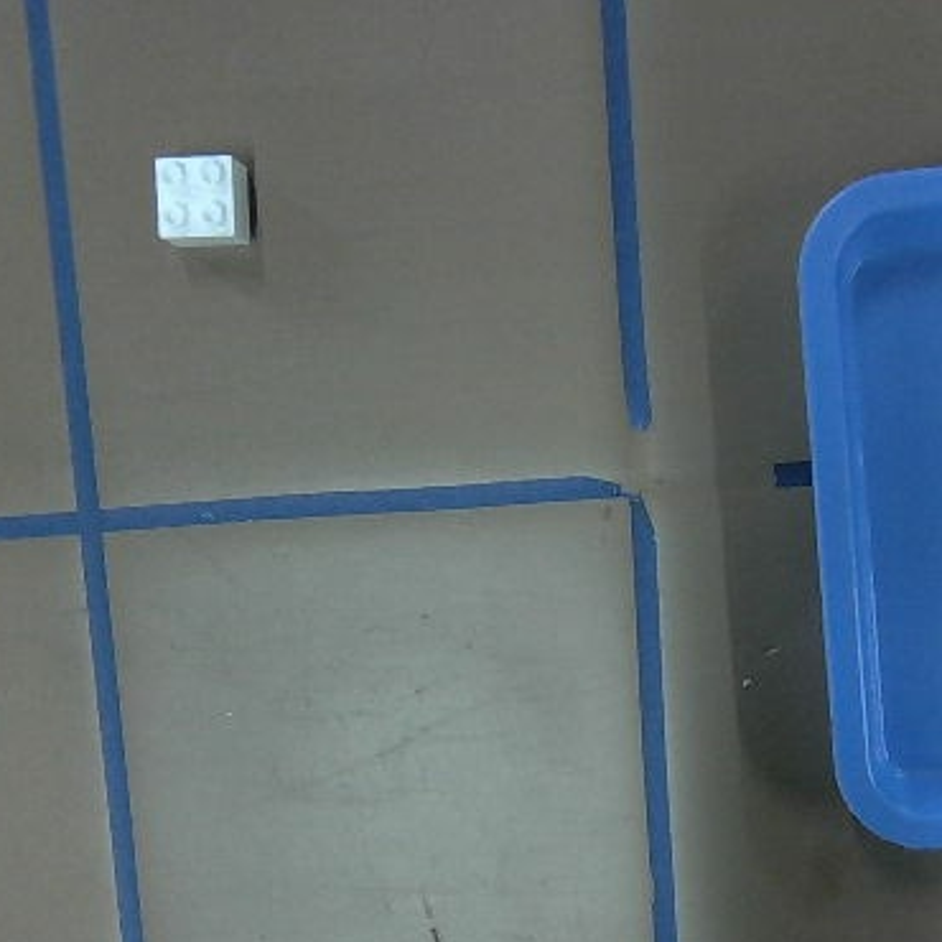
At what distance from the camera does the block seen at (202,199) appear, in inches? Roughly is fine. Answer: 19
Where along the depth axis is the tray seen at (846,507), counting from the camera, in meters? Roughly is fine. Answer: 0.46
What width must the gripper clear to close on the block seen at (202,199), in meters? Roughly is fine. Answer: 0.04
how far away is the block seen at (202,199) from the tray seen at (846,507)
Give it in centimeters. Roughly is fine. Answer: 29
